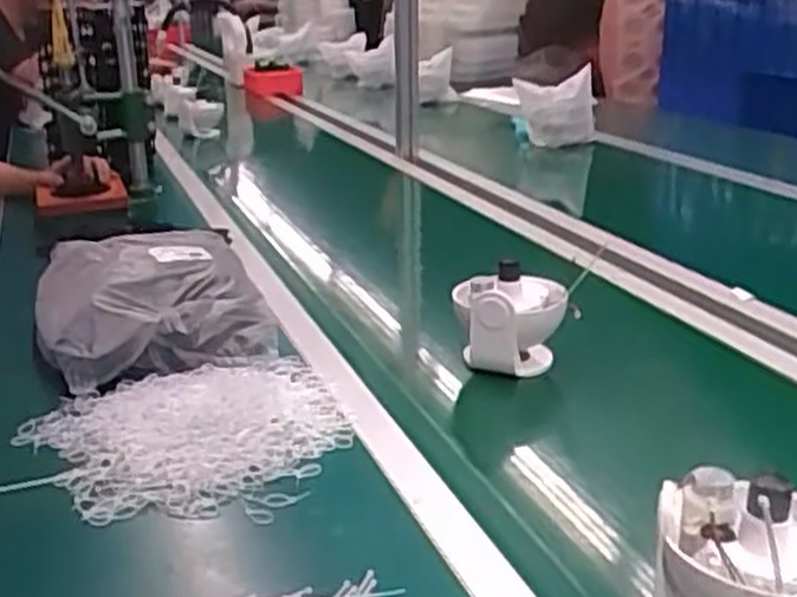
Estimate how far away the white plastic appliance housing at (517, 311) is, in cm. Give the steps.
Edges: (508, 258), (508, 376)
Actual size ≈ 12.5 cm
Apparent size = 376 - 258 = 118 px
Focal length ≈ 910 px
Distance from the camera = focal length · actual size / apparent size = 910 · 12.5 / 118 = 96.4 cm
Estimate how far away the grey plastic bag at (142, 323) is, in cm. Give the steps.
Edges: (36, 344), (264, 299)
Actual size ≈ 27.7 cm
Apparent size = √((264 - 36)² + (344 - 299)²) = 232 px
Distance from the camera = focal length · actual size / apparent size = 910 · 27.7 / 232 = 108.7 cm
